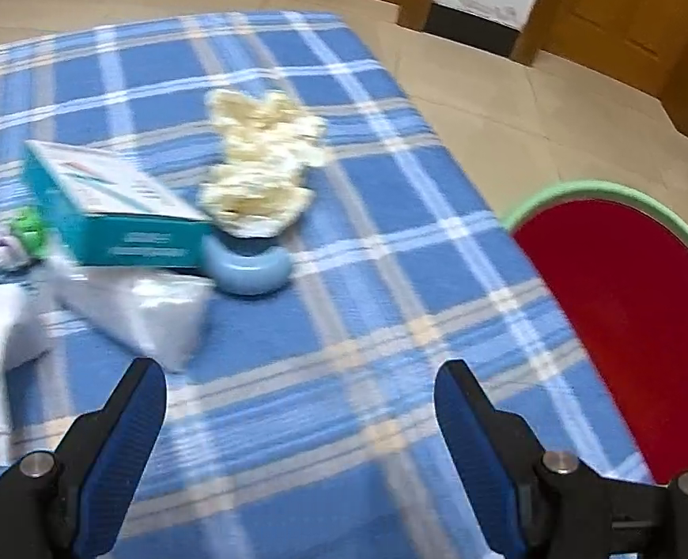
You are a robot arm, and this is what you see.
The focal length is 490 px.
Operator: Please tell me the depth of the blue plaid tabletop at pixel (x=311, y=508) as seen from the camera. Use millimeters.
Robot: Approximately 159 mm.
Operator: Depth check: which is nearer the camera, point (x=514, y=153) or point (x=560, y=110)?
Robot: That would be point (x=514, y=153).
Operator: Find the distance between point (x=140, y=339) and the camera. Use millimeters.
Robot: Around 163 mm.
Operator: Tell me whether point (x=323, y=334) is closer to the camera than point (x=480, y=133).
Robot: yes
